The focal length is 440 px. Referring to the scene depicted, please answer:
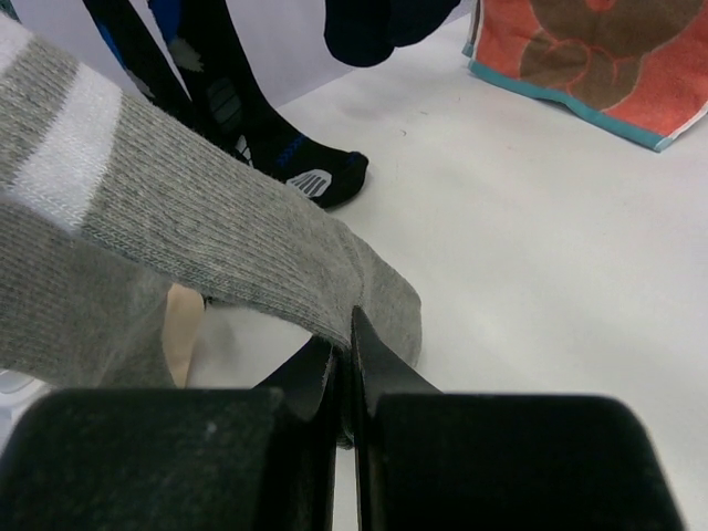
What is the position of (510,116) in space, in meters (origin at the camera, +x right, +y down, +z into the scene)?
(0.162, -0.157, 0.450)

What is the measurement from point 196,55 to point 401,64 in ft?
1.00

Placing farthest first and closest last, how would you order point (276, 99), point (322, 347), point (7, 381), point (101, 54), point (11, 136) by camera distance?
1. point (276, 99)
2. point (101, 54)
3. point (7, 381)
4. point (322, 347)
5. point (11, 136)

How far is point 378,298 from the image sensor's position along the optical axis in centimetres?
17.6

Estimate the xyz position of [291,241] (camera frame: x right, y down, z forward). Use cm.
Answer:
(-1.6, -0.7, 11.1)

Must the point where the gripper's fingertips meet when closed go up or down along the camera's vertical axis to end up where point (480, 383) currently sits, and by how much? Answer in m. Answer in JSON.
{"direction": "down", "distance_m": 0.053}

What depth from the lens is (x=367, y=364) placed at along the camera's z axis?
0.09m

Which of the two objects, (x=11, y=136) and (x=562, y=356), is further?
(x=562, y=356)

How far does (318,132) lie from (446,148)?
16.9cm

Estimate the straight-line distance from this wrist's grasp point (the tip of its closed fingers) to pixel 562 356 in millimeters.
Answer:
180

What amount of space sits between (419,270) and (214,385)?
0.18 meters

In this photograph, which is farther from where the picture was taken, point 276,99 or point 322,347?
point 276,99

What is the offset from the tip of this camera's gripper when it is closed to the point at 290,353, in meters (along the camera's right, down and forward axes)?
(-0.044, 0.045, 0.170)

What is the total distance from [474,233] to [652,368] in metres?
0.15

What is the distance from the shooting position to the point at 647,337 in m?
0.26

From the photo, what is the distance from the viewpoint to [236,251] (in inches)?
3.68

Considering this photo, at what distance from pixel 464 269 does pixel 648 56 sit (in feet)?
0.87

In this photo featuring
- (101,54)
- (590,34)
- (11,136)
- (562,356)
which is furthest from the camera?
(101,54)

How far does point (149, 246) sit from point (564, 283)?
28.7 cm

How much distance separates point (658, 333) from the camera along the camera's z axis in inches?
10.27

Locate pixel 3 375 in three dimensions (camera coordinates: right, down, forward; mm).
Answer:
(-258, 79, 316)

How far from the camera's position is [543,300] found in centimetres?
29.6

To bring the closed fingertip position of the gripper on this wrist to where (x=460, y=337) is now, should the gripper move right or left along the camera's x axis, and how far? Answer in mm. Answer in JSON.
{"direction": "right", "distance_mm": 74}

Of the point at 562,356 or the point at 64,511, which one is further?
the point at 562,356

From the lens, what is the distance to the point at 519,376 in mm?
265

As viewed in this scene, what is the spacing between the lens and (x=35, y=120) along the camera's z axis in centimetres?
7.3

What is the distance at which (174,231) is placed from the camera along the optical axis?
0.08 metres
